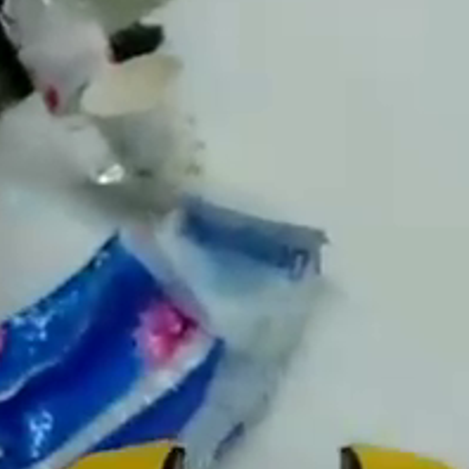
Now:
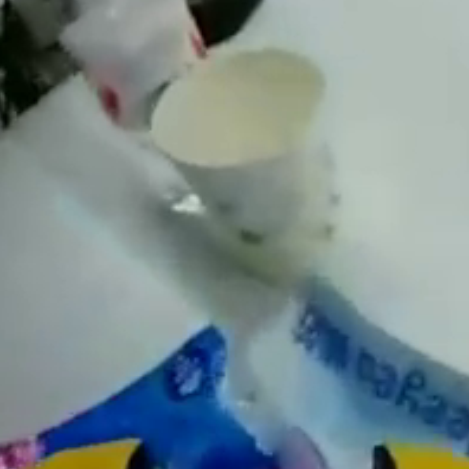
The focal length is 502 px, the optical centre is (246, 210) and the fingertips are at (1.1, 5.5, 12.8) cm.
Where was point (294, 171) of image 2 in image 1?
[166, 118]
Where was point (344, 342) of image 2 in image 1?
[206, 224]
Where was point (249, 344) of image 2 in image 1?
[147, 240]
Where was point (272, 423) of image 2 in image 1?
[160, 274]
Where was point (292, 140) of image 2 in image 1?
[162, 96]
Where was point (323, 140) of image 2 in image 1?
[192, 110]
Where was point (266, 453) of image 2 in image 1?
[153, 279]
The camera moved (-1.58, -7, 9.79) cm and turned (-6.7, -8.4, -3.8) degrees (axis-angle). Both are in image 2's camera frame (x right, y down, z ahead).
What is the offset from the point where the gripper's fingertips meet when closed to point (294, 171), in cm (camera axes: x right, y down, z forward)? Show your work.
In image 1: (166, 118)
Lens distortion: small
Corrected for the turn = (166, 118) rotated by (6.7, 8.4, 3.8) degrees = (247, 54)
Parallax in y = 54 - 171 = -117 px
Pixels from centre = 54 - 210 = -156 px
Depth = (focal length × move down - pixels from centre × move ahead) / parallax = (502 × (-7) - (-156) × 9.79) / (-117) = (-3514 - (-1527.24)) / (-117) = -1986.76 / (-117) = 17.0 cm
Right of the camera = (x - centre x) × depth / focal length = (294 - 246) × 17.0 / 502 = 1.6 cm
Down from the camera = (y - centre y) × depth / focal length = (171 - 210) × 17.0 / 502 = -1.3 cm
From the fingertips = (right, down, depth) - fingertips = (1.6, -1.3, 17.0) - (1.1, 5.5, 12.8) = (0.5, -6.8, 4.2) cm
Between the fingers? no
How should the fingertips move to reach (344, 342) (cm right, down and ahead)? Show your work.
In image 1: (206, 224)
Lens distortion: small
Corrected for the turn = (206, 224) rotated by (6.7, 8.4, 3.8) degrees = (281, 165)
Parallax in y = 165 - 342 = -177 px
Pixels from centre = 165 - 210 = -45 px
Depth = (focal length × move down - pixels from centre × move ahead) / parallax = (502 × (-7) - (-45) × 9.79) / (-177) = (-3514 - (-440.55)) / (-177) = -3073.45 / (-177) = 17.4 cm
Right of the camera ≈ 3.5 cm
Down from the camera ≈ 4.7 cm
From the fingertips = (right, down, depth) - fingertips = (3.5, 4.7, 17.4) - (1.1, 5.5, 12.8) = (2.4, -0.8, 4.6) cm
Between the fingers? no
